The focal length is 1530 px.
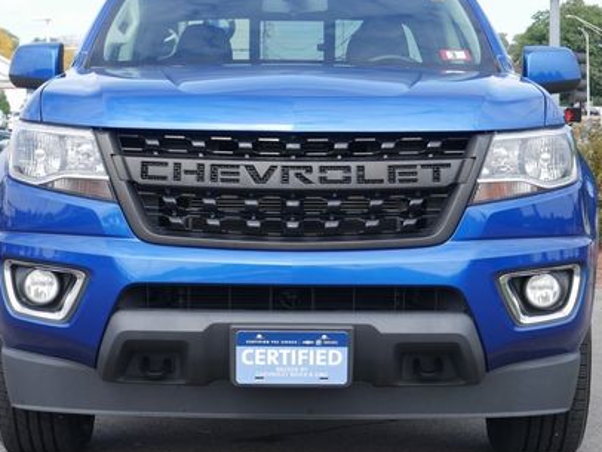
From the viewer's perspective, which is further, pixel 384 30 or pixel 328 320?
pixel 384 30

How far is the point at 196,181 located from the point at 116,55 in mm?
1481

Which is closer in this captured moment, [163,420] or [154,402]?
[154,402]

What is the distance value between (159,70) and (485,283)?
1.59 meters

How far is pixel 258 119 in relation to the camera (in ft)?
16.1

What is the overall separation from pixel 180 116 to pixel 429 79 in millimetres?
1010

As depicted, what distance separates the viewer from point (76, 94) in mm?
5180

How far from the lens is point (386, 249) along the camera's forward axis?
488 cm

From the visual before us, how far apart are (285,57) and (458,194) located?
1.53 metres

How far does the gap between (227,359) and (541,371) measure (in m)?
1.06

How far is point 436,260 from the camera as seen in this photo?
4.84 meters

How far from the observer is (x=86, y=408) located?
5.05 m

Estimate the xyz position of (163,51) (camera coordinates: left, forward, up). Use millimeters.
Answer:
(559, 6227, 713)

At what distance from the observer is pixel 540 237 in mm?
5023

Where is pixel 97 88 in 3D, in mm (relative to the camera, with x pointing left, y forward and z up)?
(695, 5208, 470)

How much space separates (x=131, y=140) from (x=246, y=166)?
1.34 ft

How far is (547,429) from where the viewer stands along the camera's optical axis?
5.55 metres

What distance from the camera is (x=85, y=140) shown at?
16.5 ft

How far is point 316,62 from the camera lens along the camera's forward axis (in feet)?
20.2

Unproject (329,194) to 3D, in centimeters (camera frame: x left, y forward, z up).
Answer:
(-9, 492, 10)
